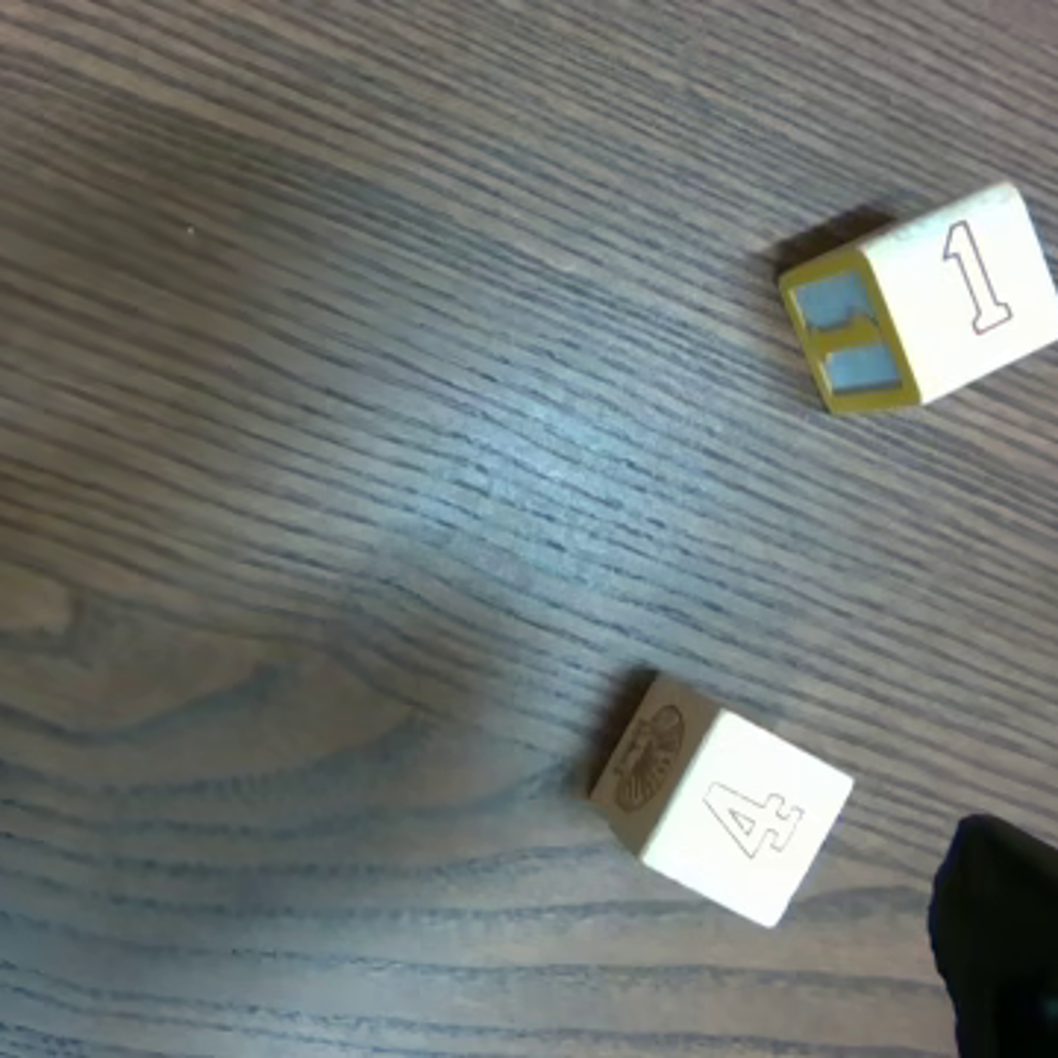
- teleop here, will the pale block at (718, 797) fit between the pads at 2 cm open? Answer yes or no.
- no
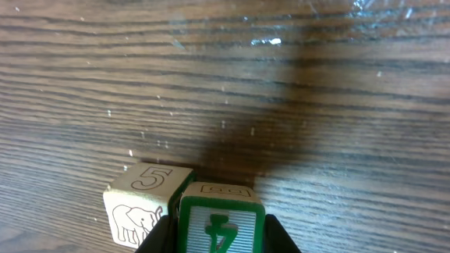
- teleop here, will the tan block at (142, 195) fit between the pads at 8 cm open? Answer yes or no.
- yes
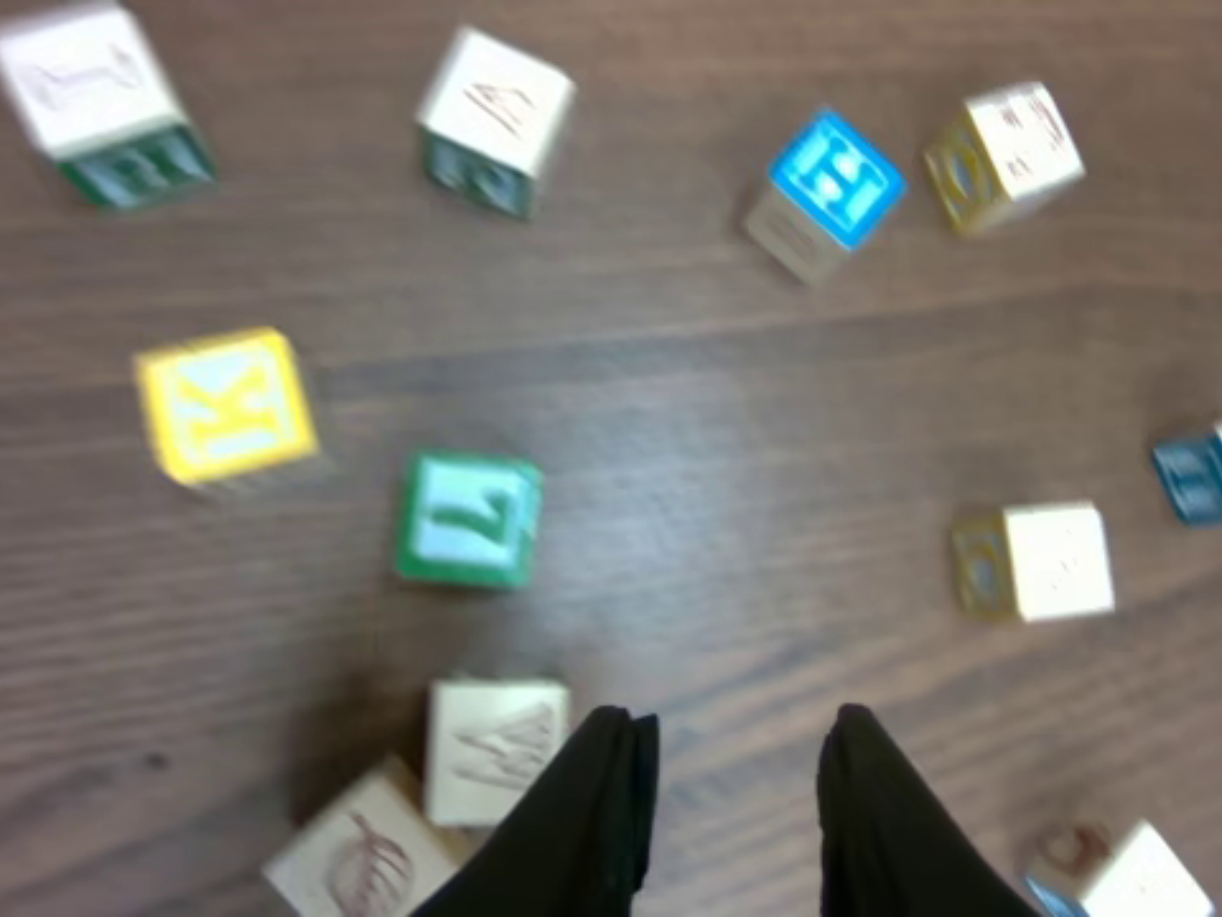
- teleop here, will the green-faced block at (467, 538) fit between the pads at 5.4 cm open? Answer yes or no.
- yes
